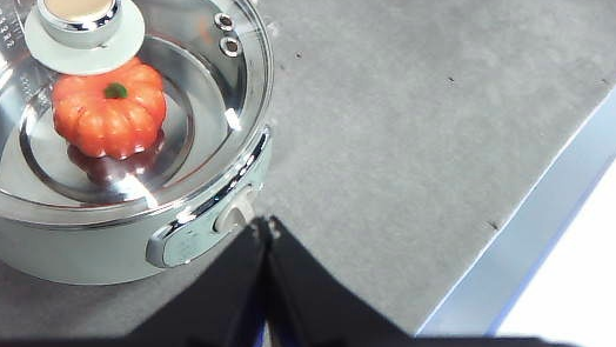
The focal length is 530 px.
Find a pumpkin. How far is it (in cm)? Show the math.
Pixel: (108, 113)
Endpoints: (54, 126), (164, 99)
Size in pixels = sqrt((164 - 54)**2 + (126 - 99)**2) = 113 px
Physical size ~ 7.8 cm
Distance = focal length * physical size / size in pixels = 530 * 7.8 / 113 = 36.6 cm
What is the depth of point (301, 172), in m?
0.49
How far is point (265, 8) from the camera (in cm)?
58.2
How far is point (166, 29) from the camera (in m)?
0.44
